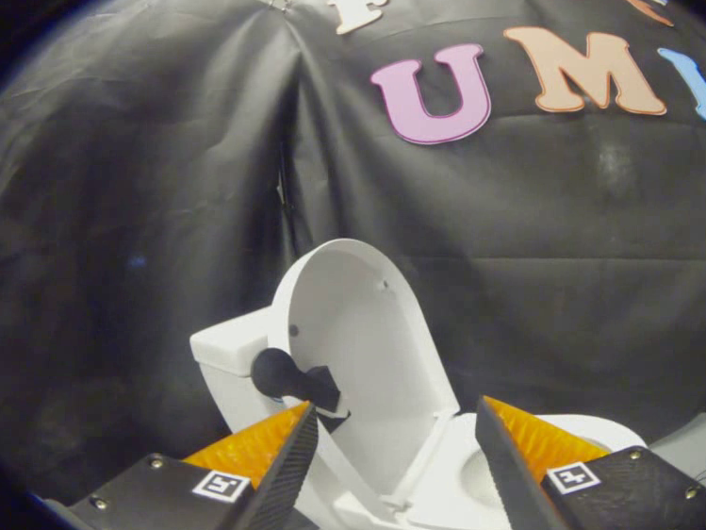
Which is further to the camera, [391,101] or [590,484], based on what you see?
[391,101]

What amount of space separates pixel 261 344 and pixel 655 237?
2.565ft

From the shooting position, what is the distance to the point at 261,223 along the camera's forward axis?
74.7cm

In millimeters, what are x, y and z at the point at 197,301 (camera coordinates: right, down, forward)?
(-351, 84, 627)

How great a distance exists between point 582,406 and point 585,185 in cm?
65.0

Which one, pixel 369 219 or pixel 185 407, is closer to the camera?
pixel 185 407

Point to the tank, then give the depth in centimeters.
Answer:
(228, 344), 27.4 centimeters

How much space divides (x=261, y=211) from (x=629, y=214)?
0.870 meters

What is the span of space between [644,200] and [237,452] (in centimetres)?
80.0

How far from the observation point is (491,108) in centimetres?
59.8

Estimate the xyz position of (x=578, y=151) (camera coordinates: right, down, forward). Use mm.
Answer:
(483, -310, 510)

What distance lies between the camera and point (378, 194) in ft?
2.708

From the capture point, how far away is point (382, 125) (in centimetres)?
78.4

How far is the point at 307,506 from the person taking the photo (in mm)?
352

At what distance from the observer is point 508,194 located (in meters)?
0.631

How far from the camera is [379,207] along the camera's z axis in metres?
0.830

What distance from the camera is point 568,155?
0.526m

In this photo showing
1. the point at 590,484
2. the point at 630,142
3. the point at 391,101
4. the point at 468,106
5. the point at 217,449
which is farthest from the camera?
the point at 391,101
